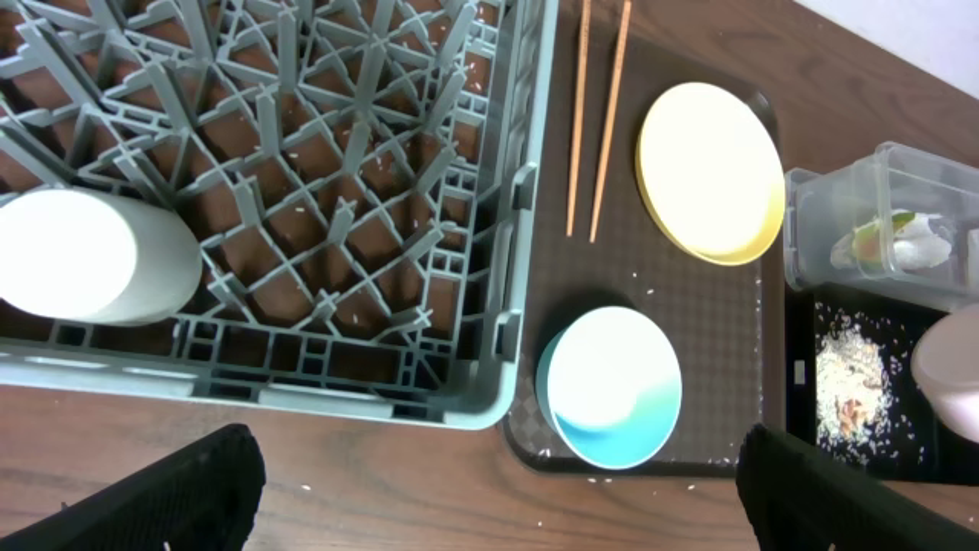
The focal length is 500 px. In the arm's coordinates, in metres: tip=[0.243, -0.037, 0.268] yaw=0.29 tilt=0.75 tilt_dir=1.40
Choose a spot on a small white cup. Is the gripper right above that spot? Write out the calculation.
Small white cup: at (100, 251)
Where the gripper would land: (358, 401)
Error right in the image ≈ -0.119 m
Error up in the image ≈ 0.066 m
Image right, in the arm's axes = (cos(yaw), sin(yaw)) = (cos(0.29), sin(0.29)) = (0.958, 0.286)
Image up, in the arm's axes = (-sin(yaw), cos(yaw)) = (-0.286, 0.958)
Move = error right * image right + error up * image up = -0.119 * (0.958, 0.286) + 0.066 * (-0.286, 0.958) = (-0.133, 0.029) m
Goal = tip + move = (0.243, -0.037) + (-0.133, 0.029) = (0.110, -0.008) m
Distance to move = sqrt((-0.133)^2 + 0.029^2) = 0.136 m
Lined up (within 0.02 m)? 0.136 >= 0.02, so no
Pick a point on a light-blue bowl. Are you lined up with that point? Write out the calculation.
Light-blue bowl: at (617, 446)
Where the gripper would land: (358, 401)
Error right in the image ≈ 0.209 m
Error up in the image ≈ -0.040 m
Image right, in the arm's axes = (cos(yaw), sin(yaw)) = (cos(0.29), sin(0.29)) = (0.958, 0.286)
Image up, in the arm's axes = (-sin(yaw), cos(yaw)) = (-0.286, 0.958)
Move = error right * image right + error up * image up = 0.209 * (0.958, 0.286) + (-0.040) * (-0.286, 0.958) = (0.212, 0.021) m
Goal = tip + move = (0.243, -0.037) + (0.212, 0.021) = (0.455, -0.016) m
Distance to move = sqrt(0.212^2 + 0.021^2) = 0.213 m
Lined up (within 0.02 m)? 0.213 >= 0.02, so no
